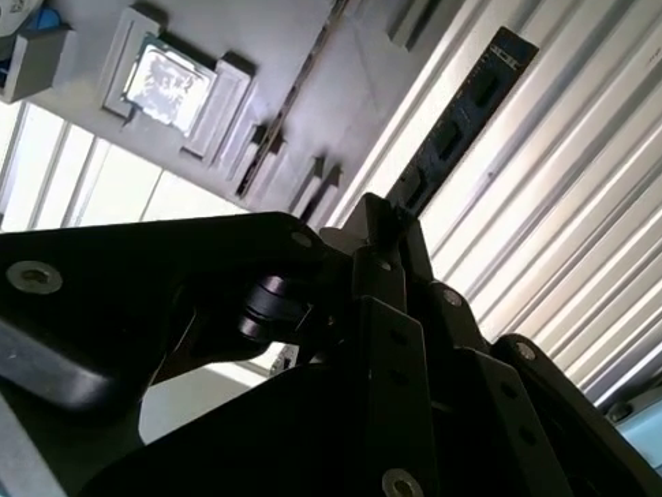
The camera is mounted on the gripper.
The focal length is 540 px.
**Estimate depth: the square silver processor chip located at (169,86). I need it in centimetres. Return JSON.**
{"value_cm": 26.3}

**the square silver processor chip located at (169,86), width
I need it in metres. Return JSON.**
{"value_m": 0.037}

